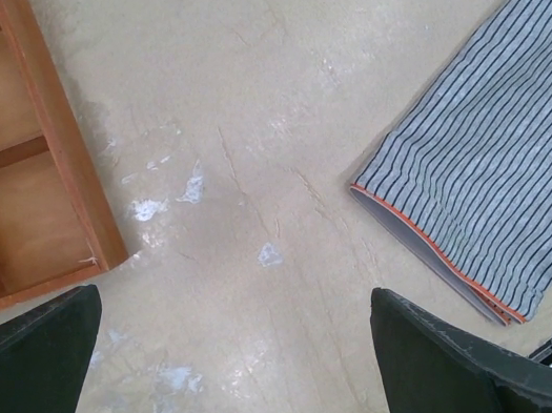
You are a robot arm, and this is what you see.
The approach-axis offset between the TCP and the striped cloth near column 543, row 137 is 17.9 cm.
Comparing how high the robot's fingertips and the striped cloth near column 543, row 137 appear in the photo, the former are lower.
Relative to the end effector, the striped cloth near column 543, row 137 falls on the right.
